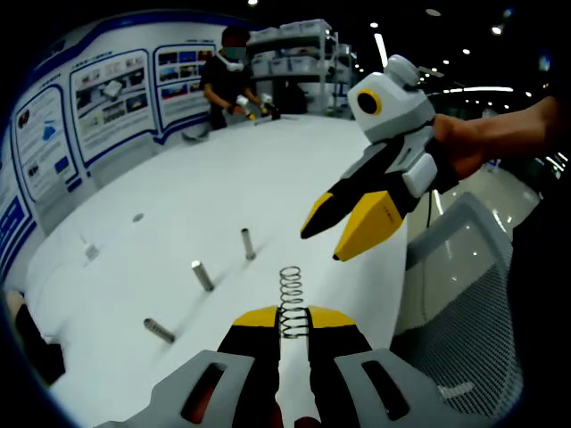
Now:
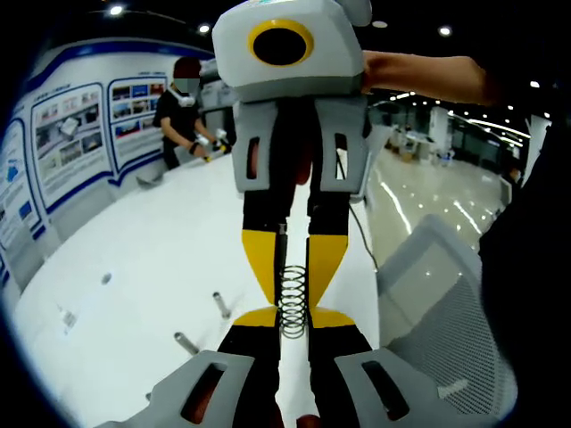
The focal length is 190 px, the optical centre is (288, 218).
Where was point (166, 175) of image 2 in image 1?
[212, 133]
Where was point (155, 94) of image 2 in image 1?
[203, 60]
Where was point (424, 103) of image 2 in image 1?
[476, 102]
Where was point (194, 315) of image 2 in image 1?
[218, 252]
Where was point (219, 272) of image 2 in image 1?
[252, 217]
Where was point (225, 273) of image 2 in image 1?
[258, 218]
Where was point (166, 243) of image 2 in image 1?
[204, 189]
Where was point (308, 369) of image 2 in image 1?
hidden
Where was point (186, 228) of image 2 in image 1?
[227, 177]
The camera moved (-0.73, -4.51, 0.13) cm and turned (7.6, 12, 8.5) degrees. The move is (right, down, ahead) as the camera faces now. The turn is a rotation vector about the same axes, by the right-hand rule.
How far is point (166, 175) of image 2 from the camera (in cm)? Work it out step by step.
Match in image 1: (212, 133)
Lens distortion: too large to triangulate
Depth ≈ 101.5 cm
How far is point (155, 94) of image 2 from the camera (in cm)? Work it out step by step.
Match in image 1: (203, 60)
Lens distortion: too large to triangulate
Depth ≈ 158.7 cm
